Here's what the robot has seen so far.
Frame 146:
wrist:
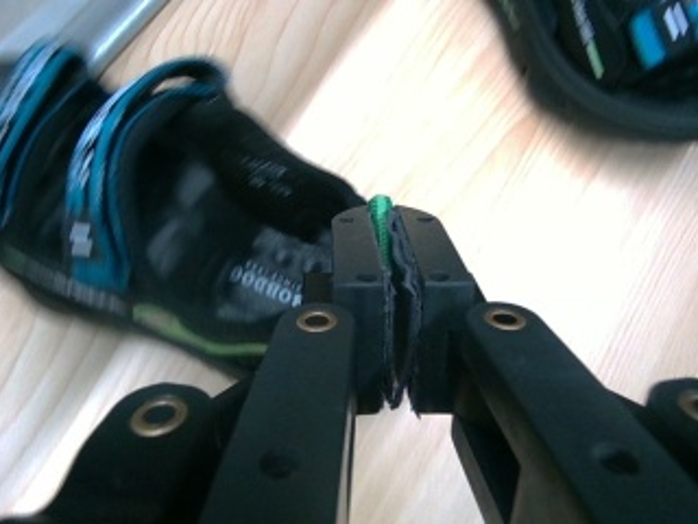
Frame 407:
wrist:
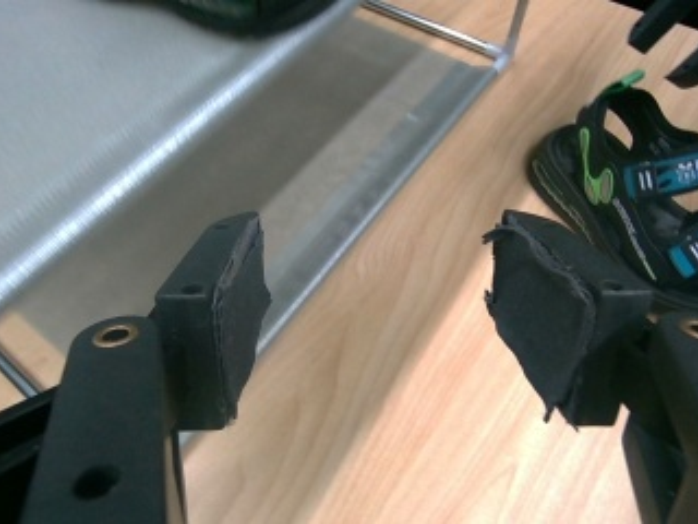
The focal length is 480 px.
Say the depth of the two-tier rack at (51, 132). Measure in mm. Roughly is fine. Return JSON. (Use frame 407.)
{"answer_mm": 173}
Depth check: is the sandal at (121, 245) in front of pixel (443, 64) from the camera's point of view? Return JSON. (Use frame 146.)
{"answer": true}
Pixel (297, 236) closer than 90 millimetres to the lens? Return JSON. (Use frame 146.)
{"answer": false}
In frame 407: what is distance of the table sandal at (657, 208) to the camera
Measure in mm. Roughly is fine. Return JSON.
{"answer_mm": 319}
